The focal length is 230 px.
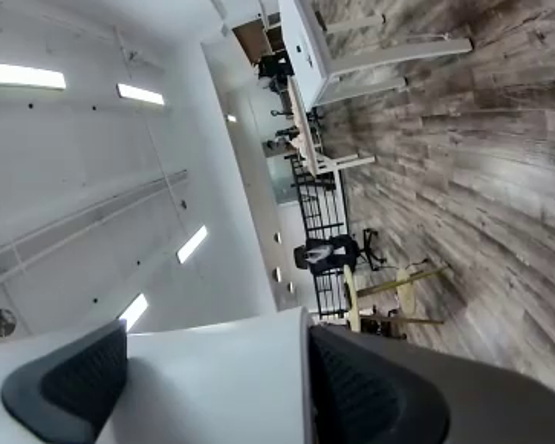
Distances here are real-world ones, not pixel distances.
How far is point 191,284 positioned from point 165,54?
4.92 m

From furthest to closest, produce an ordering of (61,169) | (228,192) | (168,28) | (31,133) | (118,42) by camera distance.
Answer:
(228,192) > (168,28) > (118,42) > (61,169) > (31,133)

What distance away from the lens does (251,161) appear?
5.93m

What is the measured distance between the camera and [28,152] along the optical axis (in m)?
1.36

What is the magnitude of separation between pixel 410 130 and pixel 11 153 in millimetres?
3373

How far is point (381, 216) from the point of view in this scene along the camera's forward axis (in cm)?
272.6

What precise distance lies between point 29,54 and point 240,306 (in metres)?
6.68

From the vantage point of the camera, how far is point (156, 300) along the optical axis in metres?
3.30

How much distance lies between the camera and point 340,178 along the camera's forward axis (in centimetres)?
460.9

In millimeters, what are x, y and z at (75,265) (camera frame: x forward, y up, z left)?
(1906, -518, 2178)

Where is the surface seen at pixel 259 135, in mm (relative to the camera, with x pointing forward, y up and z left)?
(5872, 2259, 419)

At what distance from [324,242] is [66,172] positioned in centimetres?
326.9

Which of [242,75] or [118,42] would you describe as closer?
[118,42]

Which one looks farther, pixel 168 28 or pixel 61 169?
pixel 168 28

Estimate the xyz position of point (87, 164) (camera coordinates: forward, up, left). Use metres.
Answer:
(2.177, 0.721, 2.292)

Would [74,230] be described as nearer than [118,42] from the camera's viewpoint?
Yes

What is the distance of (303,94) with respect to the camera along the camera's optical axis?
138.6 centimetres

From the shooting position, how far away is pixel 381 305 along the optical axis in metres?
3.22

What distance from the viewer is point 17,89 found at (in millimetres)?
1158

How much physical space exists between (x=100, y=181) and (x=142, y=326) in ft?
7.28

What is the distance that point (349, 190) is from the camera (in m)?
4.16

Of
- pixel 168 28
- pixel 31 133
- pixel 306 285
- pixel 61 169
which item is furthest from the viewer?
pixel 306 285

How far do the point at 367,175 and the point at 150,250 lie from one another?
3.34 meters
